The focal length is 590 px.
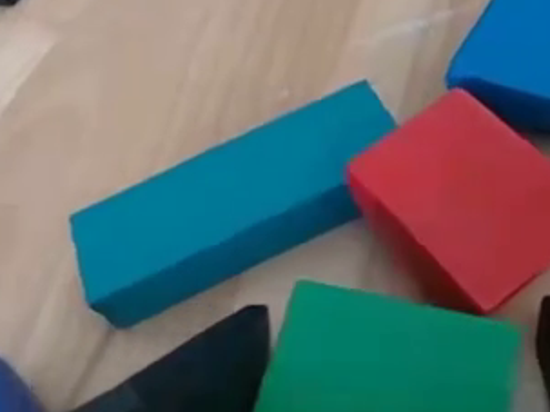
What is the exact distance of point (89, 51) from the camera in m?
0.161

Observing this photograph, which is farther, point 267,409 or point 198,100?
point 198,100

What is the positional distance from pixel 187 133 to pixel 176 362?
69 mm

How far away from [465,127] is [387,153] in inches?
0.54

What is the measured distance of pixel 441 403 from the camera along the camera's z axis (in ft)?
0.242

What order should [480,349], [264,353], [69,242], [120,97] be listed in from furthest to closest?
[120,97], [69,242], [264,353], [480,349]

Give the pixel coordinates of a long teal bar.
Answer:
[231,200]

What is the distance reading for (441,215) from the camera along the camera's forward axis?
9.0 centimetres

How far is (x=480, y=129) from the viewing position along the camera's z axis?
95mm

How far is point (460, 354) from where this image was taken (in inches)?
3.00

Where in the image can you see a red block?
[476, 195]

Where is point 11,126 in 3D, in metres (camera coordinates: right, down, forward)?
(-0.064, -0.020, 0.155)

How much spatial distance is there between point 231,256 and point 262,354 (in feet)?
0.070

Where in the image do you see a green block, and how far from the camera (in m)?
(387, 396), 0.076 m

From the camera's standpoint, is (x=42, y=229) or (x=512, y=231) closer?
(x=512, y=231)

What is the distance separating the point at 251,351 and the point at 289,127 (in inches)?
1.76

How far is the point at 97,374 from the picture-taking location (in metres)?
0.110

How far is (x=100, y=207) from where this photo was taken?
117 millimetres

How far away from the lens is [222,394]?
0.259 ft

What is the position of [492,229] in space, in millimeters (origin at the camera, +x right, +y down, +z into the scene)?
(33, 4, 86)
